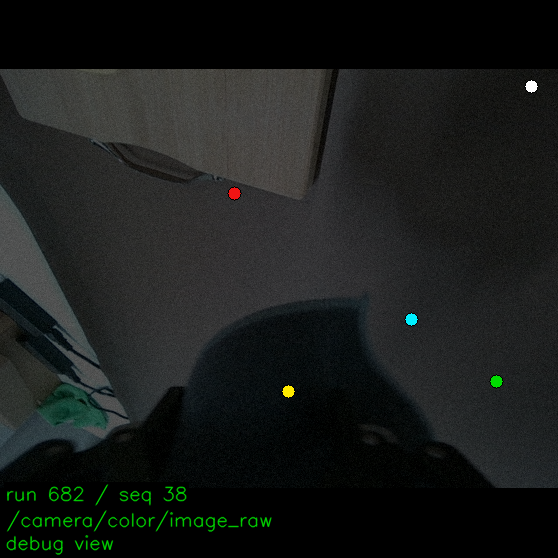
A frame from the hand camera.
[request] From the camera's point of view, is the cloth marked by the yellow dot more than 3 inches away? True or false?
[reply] true
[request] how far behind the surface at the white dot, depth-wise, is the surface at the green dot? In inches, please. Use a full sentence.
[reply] The depth of the surface at the green dot exceeds that of the surface at the white dot by 4.7 inches.
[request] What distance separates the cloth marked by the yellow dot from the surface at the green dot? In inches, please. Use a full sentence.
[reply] The distance from the cloth marked by the yellow dot to the surface at the green dot is 8.4 inches.
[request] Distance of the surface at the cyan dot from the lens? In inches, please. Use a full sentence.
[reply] The picture puts the surface at the cyan dot at a depth of 10.1 inches.
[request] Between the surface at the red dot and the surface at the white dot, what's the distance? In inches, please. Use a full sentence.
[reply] The distance separating the surface at the red dot and the surface at the white dot is roughly 6.8 inches.
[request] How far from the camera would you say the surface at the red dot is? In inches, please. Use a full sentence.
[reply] As far as I can tell, the surface at the red dot is 9.5 inches from the camera.
